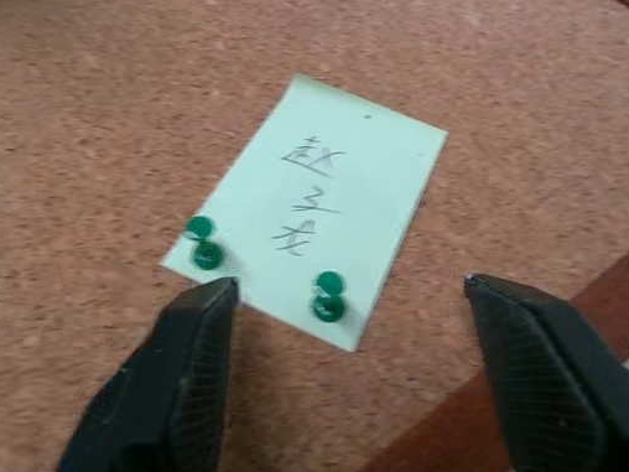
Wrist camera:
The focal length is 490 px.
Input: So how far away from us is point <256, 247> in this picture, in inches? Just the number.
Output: 4.8
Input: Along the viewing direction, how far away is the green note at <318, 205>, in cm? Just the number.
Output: 13.2
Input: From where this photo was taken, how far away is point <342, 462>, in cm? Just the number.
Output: 9.7
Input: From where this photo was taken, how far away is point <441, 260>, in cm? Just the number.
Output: 12.6
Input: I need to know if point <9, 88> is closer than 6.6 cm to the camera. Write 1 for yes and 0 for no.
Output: 0
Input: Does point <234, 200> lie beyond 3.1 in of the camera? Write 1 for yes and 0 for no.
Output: 1
